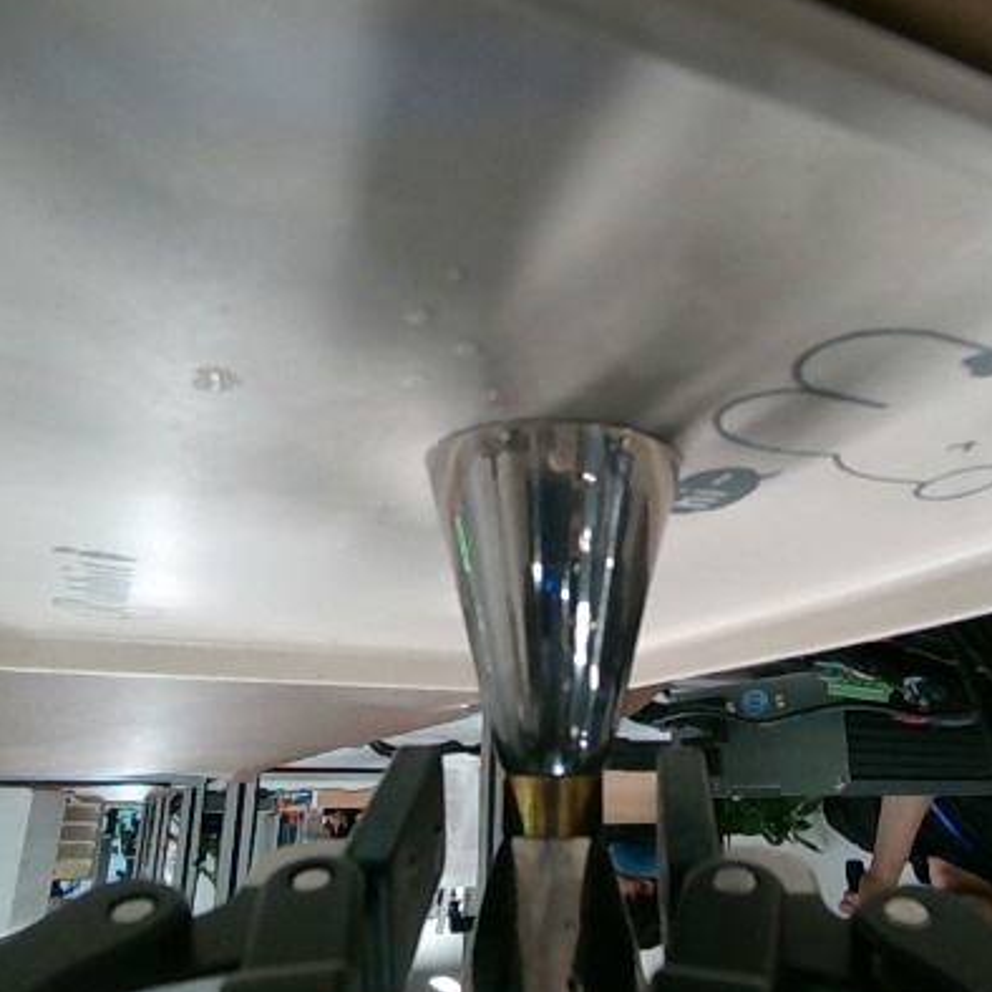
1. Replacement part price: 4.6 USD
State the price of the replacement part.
4.6 USD
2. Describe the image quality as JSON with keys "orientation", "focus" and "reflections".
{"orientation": "the scene appears upside down", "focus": "somewhat soft, with the top of the image blurry", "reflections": "bright highlights on the shiny metal"}
3. Where does the point near x=547, y=587 sit relative to the end effector, in its frame, along all three axes? Report lengths in m.
Right: 0.002 m, up: 0.048 m and back: 0.022 m.
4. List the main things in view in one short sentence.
There is a shiny metal cone-shaped object, a pale surface with a line drawing, dark gripper jaws, green leaves and part of a person.
5. how much do i slide the jaws over and up or down so they're lined up on the tray near x=172, y=235
Report lengths in m.
Left: 0.031 m and up: 0.091 m.
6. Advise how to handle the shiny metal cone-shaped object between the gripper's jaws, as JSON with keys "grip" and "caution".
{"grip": "close the jaws evenly on both sides of it", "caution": "its polished surface may be slippery, so hold it firmly and move it slowly"}
